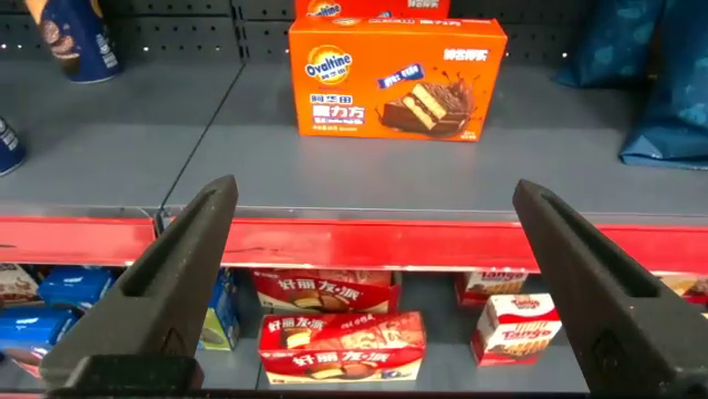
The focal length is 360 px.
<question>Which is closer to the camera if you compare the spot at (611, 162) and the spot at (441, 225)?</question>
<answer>spot at (441, 225)</answer>
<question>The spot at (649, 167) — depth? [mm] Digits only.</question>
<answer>343</answer>
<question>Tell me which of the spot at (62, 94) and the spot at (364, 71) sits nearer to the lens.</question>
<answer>spot at (364, 71)</answer>
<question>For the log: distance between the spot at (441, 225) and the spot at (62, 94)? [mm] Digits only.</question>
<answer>458</answer>
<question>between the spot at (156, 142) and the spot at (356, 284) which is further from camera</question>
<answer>spot at (356, 284)</answer>
